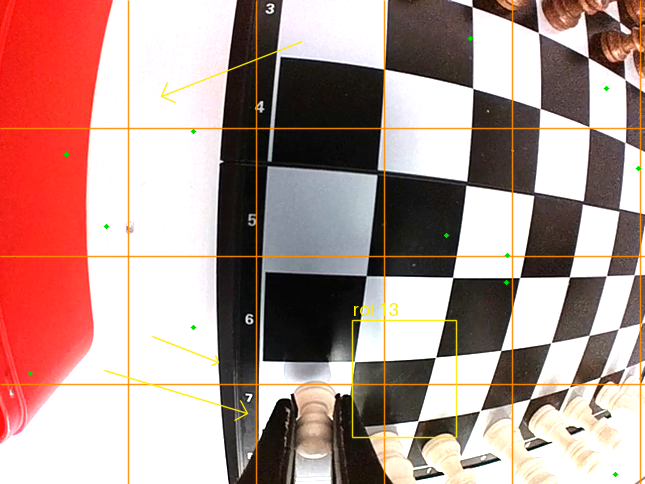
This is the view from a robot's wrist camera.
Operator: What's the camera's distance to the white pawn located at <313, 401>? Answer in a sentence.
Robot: It's 0.096 m away.
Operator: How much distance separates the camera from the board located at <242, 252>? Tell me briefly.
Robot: Roughly 0.102 m.
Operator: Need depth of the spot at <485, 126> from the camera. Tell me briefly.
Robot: 0.102 m or so.
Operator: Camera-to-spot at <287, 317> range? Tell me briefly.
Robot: 0.107 m, roughly.
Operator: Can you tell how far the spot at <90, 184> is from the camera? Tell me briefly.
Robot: 0.105 m.
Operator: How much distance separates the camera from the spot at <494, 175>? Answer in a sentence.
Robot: It's roughly 0.106 m from the lens.
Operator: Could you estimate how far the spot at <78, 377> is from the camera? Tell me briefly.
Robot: 0.119 m, roughly.
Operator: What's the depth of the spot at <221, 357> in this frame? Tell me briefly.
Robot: Approximately 0.109 m.
